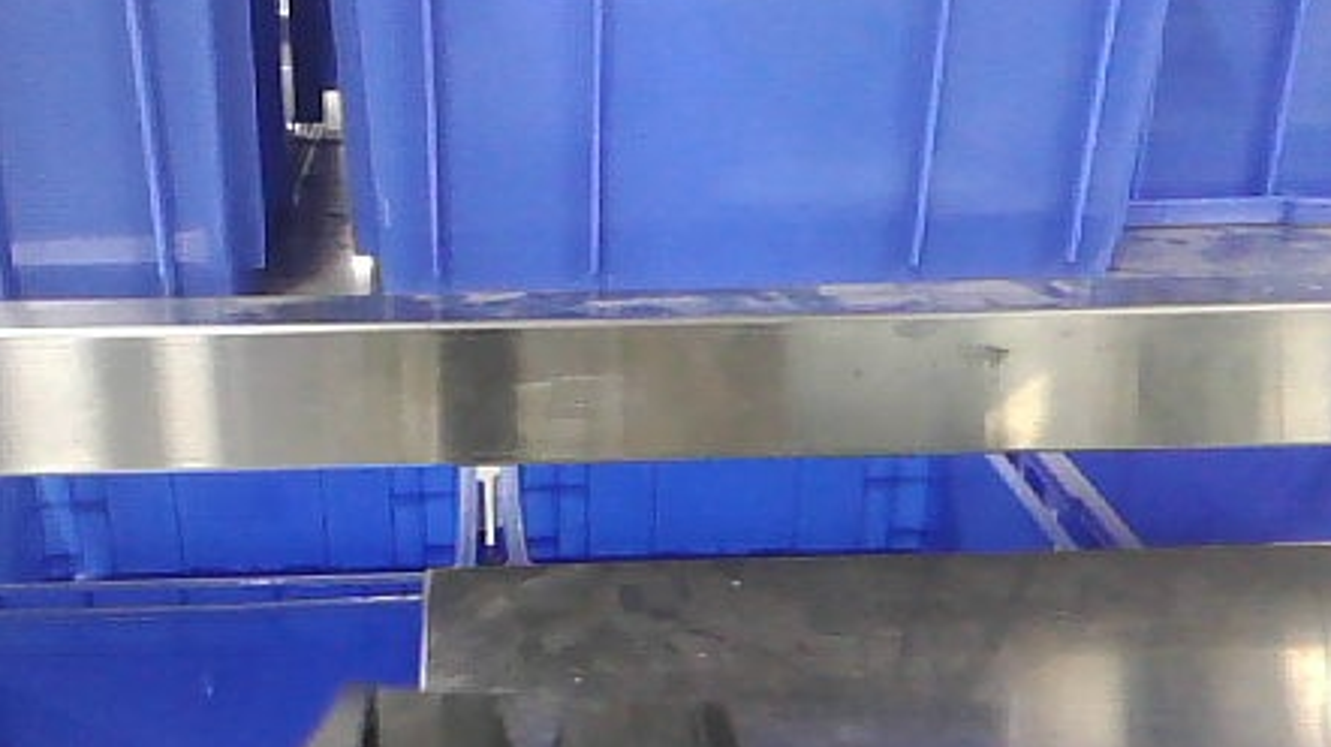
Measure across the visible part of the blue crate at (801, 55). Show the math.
Physical size: about 32.4 cm
Opposite edges: (340, 61), (1156, 52)
Size in the image = sqrt((1156 - 340)^2 + (61 - 52)^2) = 816 px
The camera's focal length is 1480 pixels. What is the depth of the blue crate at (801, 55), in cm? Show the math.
Distance from the camera = focal length * physical size / size in the image = 1480 * 32.4 / 816 = 58.8 cm
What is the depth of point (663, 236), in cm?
62.0
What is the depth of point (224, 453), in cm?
58.1
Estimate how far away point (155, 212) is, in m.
0.597
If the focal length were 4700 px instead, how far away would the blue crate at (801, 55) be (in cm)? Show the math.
Distance from the camera = focal length * physical size / size in the image = 4700 * 32.4 / 816 = 186.6 cm
